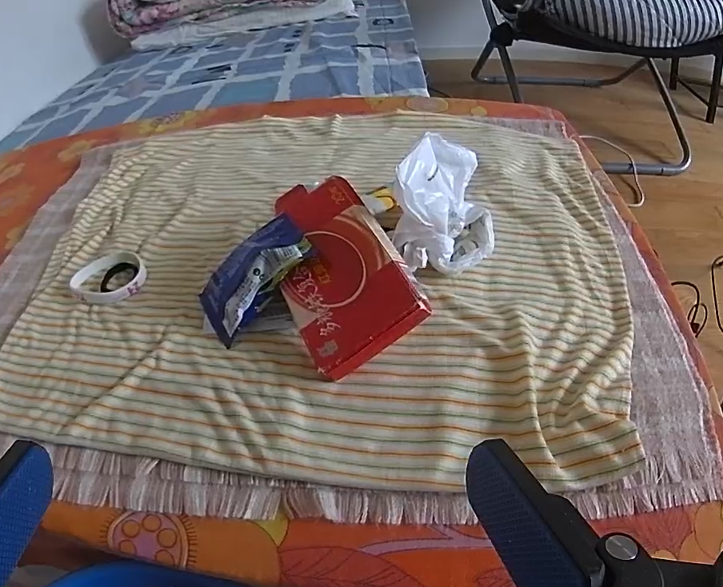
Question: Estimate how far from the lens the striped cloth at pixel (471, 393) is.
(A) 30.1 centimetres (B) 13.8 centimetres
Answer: (A) 30.1 centimetres

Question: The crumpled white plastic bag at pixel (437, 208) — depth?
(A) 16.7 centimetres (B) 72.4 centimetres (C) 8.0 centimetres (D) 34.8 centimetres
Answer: (D) 34.8 centimetres

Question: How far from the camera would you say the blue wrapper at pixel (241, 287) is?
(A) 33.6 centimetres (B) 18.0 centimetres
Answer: (A) 33.6 centimetres

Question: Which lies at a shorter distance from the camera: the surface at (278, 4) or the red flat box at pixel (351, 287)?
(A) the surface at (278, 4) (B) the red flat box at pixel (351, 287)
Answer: (B) the red flat box at pixel (351, 287)

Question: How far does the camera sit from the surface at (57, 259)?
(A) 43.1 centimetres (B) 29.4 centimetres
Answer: (A) 43.1 centimetres

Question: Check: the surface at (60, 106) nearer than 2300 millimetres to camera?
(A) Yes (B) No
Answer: (A) Yes

